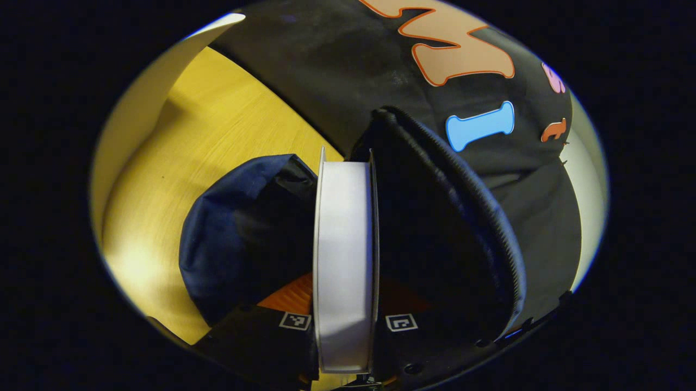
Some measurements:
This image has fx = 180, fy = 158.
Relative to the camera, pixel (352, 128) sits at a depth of 0.430 m.
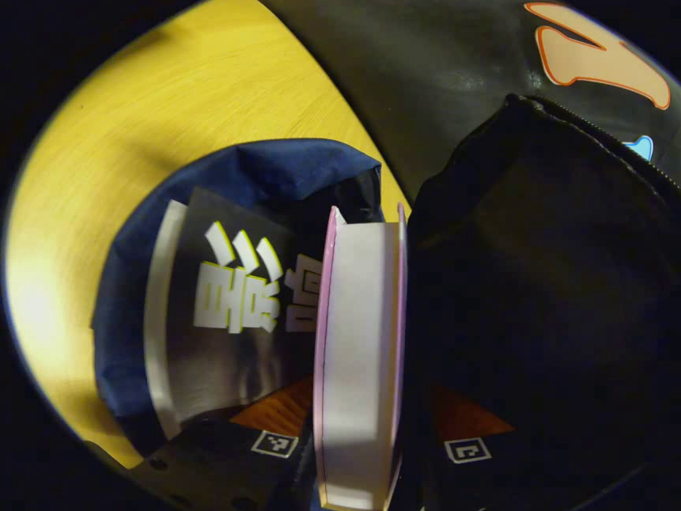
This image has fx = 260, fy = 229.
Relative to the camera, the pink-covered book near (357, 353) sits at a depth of 0.084 m.
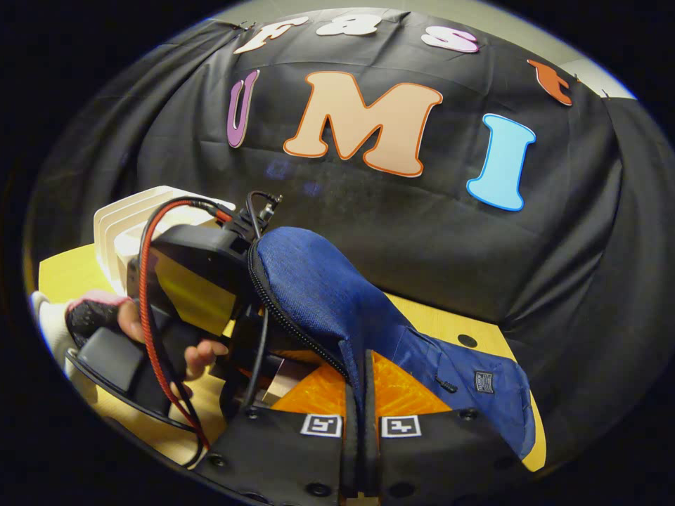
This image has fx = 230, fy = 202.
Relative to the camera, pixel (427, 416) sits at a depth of 0.057 m.
